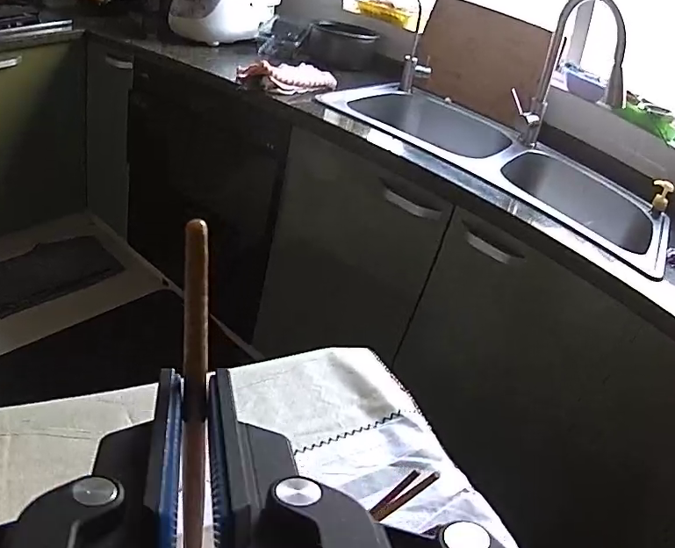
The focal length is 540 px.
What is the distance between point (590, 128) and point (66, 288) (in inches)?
64.80

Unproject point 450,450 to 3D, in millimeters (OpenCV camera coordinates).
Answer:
(271, 388, 1161)

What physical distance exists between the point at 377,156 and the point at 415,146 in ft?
0.27

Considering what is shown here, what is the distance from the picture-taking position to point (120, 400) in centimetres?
49.8

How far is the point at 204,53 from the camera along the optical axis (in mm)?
1345

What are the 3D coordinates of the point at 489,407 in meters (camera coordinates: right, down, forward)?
(0.322, 0.268, 1.060)

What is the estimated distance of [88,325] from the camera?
4.944 ft

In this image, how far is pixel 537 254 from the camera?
89.4 centimetres

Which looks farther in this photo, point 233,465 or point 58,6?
point 58,6

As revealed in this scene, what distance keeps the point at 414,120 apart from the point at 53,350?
46.85 inches

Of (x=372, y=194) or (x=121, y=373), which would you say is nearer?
(x=372, y=194)

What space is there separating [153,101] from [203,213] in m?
0.35

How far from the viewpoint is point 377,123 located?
3.638 feet

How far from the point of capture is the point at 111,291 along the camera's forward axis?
1.66 metres

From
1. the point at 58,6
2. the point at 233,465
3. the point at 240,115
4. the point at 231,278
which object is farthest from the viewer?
the point at 58,6

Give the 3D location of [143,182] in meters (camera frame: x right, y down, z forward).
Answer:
(-0.582, -0.281, 1.547)

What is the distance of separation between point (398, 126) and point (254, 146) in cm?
38.1

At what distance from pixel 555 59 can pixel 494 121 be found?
0.26 meters

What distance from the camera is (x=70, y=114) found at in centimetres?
158.5

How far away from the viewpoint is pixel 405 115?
1.36 m

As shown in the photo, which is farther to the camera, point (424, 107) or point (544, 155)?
point (424, 107)

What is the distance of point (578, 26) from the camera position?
49.59 inches

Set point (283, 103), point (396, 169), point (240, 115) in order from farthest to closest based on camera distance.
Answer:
1. point (240, 115)
2. point (283, 103)
3. point (396, 169)
